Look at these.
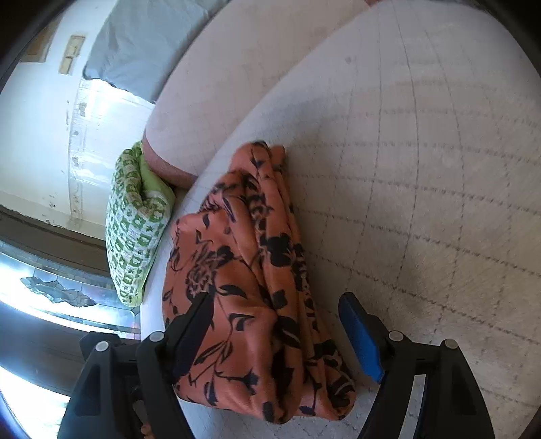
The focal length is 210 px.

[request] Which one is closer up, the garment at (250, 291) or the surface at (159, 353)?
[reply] surface at (159, 353)
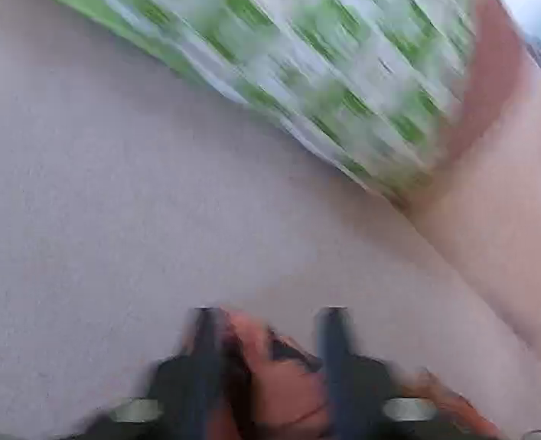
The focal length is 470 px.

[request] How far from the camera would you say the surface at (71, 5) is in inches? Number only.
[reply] 9.5
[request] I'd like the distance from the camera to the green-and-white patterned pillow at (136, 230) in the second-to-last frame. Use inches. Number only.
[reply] 19.1
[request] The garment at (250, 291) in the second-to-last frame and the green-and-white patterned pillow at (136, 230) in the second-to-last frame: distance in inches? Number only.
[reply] 20.2
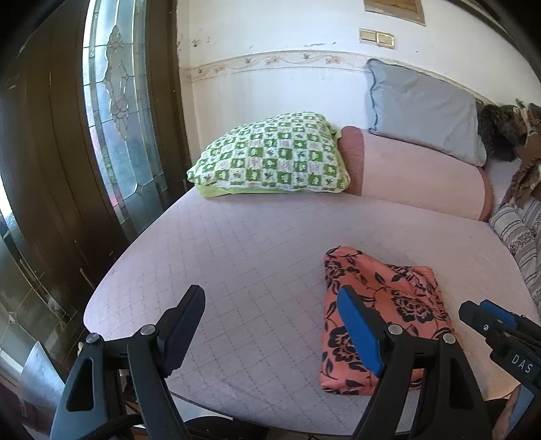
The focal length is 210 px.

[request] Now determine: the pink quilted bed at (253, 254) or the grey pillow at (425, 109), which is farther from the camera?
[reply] grey pillow
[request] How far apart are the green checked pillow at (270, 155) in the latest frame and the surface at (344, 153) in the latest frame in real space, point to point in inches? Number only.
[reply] 12.4
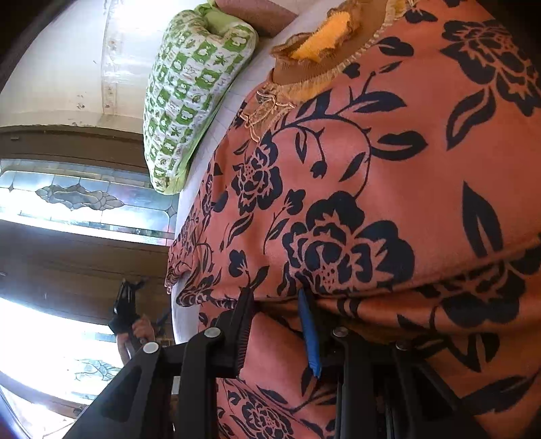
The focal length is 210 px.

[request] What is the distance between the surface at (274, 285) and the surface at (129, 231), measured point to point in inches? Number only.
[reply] 40.2
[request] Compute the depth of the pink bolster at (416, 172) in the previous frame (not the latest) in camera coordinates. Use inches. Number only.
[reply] 24.7
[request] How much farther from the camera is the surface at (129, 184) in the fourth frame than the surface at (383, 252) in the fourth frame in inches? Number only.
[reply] 31.4
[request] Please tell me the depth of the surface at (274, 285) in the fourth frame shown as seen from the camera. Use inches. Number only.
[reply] 5.1
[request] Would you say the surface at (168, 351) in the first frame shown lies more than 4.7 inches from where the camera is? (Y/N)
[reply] N
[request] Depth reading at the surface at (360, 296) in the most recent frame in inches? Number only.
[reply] 3.4
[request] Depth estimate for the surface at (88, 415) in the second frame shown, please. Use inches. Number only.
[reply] 6.2
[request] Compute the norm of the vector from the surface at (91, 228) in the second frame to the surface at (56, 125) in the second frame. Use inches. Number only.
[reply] 2.2
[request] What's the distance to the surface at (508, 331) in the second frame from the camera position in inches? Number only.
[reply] 15.8
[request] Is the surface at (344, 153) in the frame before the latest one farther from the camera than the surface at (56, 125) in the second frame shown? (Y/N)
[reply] Y
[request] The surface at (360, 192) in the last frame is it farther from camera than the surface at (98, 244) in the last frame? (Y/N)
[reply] N
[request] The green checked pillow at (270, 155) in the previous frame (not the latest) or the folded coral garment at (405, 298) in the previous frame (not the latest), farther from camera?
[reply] green checked pillow
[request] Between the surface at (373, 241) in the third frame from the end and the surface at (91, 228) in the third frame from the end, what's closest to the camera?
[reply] surface at (91, 228) in the third frame from the end
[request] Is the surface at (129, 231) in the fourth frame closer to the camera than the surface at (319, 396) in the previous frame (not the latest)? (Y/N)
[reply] N
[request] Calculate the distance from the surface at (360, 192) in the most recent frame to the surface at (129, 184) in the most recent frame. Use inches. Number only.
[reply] 45.0
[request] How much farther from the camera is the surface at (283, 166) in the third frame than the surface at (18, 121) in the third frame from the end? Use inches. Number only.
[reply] 16.5
